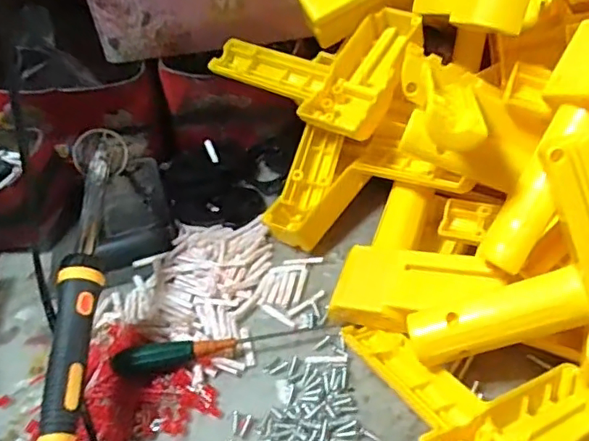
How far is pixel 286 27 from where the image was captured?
1.549 feet

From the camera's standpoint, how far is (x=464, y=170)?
344 millimetres

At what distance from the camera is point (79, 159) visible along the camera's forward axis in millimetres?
383

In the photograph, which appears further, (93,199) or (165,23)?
(165,23)

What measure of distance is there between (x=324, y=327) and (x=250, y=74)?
0.20 meters

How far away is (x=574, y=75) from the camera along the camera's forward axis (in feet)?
0.93

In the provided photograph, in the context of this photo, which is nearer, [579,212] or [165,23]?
[579,212]

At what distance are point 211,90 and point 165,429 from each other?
266 mm

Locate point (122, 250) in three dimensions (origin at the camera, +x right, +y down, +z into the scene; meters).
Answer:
(-0.125, 0.023, 0.418)

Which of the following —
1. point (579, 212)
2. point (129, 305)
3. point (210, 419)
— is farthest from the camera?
point (129, 305)

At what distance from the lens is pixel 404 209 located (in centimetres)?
39.1

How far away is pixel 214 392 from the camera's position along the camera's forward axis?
1.134ft

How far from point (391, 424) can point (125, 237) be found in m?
0.24

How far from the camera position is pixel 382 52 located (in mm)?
420

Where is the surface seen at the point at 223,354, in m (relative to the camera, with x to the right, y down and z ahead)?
(-0.045, 0.086, 0.357)

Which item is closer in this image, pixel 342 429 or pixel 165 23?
pixel 342 429

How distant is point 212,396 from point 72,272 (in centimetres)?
11.1

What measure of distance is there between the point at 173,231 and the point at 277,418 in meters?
0.17

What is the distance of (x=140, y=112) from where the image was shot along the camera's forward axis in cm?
47.1

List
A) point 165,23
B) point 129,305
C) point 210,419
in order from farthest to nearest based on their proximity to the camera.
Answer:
point 165,23 → point 129,305 → point 210,419

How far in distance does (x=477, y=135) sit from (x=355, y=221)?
181 mm

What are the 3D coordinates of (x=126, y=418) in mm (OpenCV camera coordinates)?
(-98, 117, 333)

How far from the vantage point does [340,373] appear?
1.127ft
